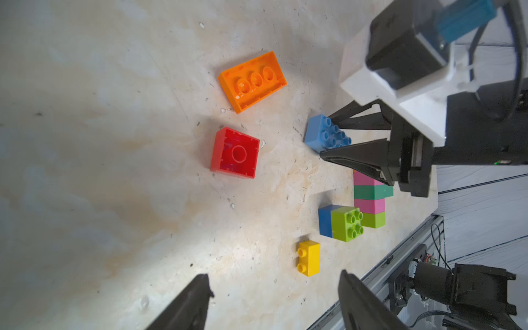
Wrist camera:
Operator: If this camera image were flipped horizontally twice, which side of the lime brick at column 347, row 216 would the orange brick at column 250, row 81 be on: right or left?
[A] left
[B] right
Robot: A
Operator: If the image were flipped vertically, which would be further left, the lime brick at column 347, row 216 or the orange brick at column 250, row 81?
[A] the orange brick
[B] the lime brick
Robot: A
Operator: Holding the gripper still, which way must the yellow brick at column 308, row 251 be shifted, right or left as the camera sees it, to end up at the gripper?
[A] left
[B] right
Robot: A
